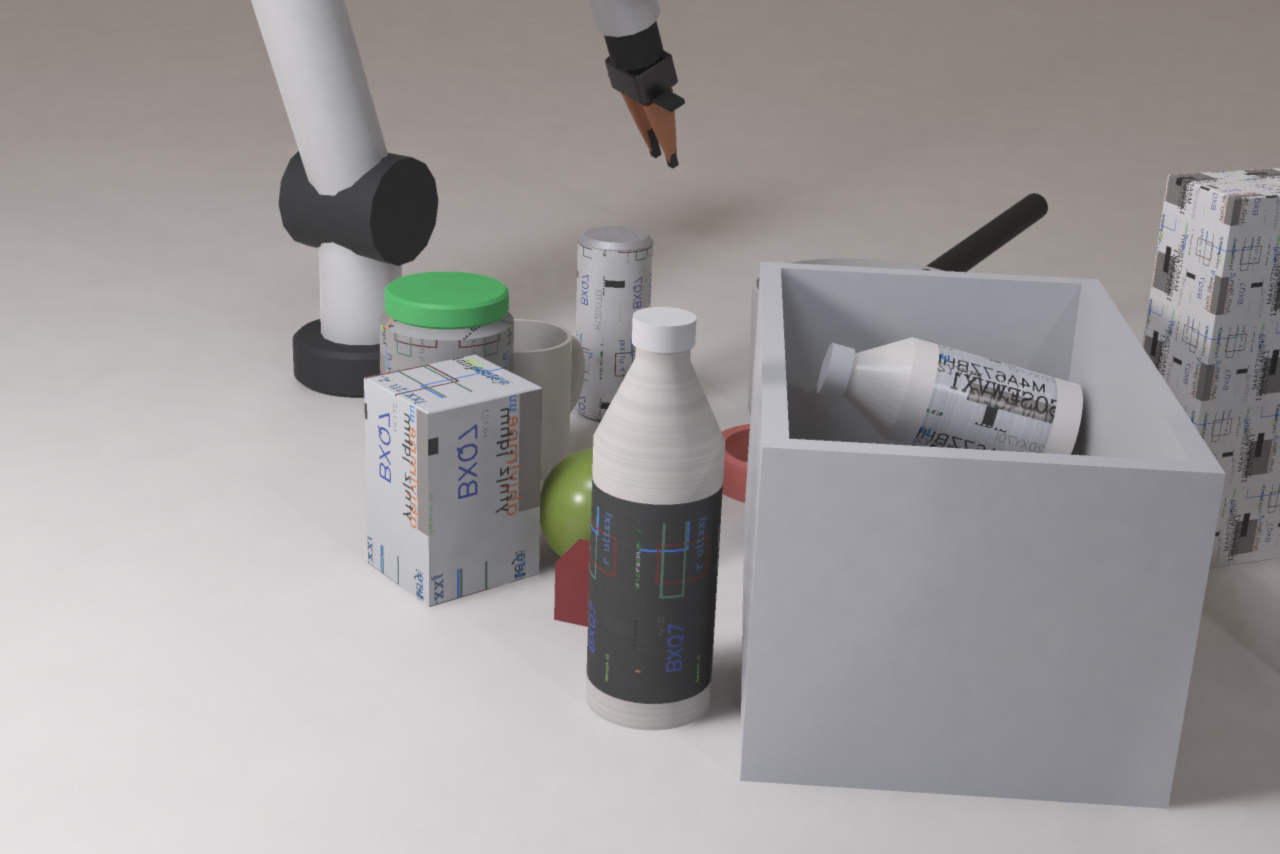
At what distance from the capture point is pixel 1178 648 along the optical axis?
78.4 cm

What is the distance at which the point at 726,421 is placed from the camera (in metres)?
1.266

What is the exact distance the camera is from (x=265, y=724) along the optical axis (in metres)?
0.854

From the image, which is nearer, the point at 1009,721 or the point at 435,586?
the point at 1009,721

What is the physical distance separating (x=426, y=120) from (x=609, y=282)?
109.4 centimetres

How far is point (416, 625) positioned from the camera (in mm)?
956

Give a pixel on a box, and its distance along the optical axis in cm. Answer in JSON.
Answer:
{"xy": [453, 477], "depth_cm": 95.8}

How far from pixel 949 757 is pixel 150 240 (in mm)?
1097

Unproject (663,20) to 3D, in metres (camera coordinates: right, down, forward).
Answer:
(0.042, -0.734, 3.146)

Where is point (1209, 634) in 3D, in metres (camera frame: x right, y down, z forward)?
(0.321, 0.117, 0.981)

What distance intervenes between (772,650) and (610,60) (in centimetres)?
89.6

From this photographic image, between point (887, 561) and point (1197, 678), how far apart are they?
0.836 ft

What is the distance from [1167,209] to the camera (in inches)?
40.22

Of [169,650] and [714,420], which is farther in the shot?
[169,650]

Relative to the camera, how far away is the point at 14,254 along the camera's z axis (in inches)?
62.96

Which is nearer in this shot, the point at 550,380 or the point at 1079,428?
the point at 1079,428

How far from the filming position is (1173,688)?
79.1 centimetres

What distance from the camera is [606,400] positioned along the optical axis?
1.243 metres
